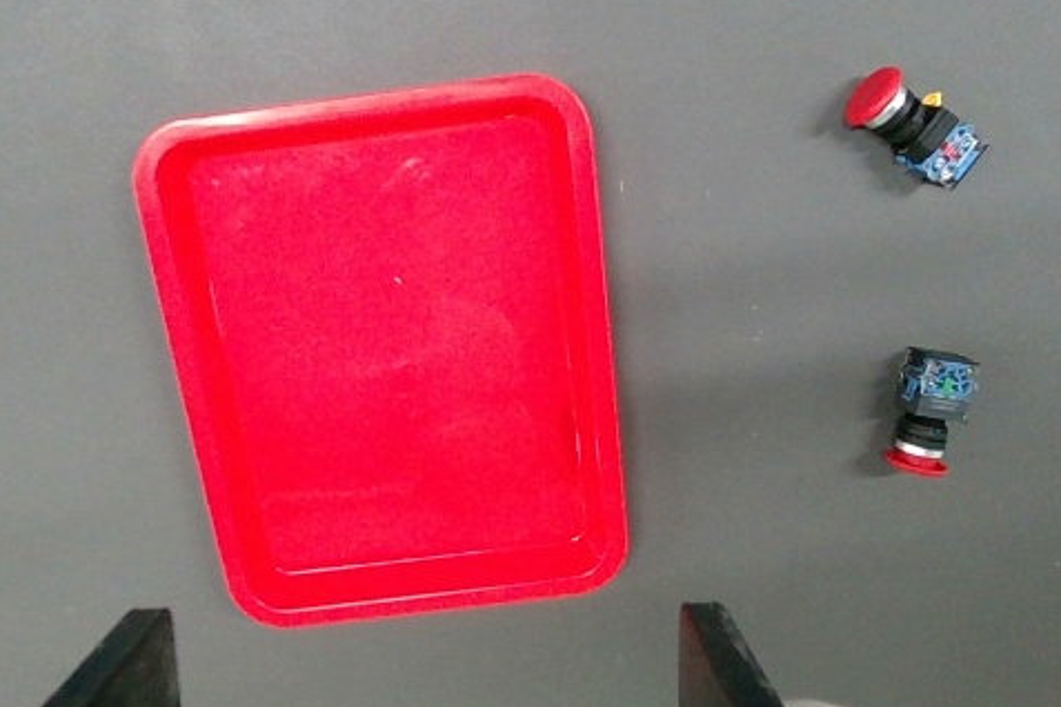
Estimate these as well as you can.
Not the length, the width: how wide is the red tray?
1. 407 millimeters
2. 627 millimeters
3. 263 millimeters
3.
